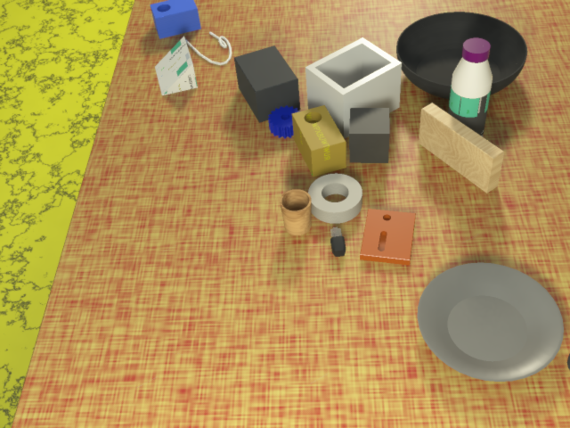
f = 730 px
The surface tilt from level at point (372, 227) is 0°.
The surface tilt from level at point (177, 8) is 2°.
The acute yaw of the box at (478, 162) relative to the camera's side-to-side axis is 54°.
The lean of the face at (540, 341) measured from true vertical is 61°.
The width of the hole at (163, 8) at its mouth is 2.1 cm.
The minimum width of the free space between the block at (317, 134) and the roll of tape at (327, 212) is 2.1 cm.
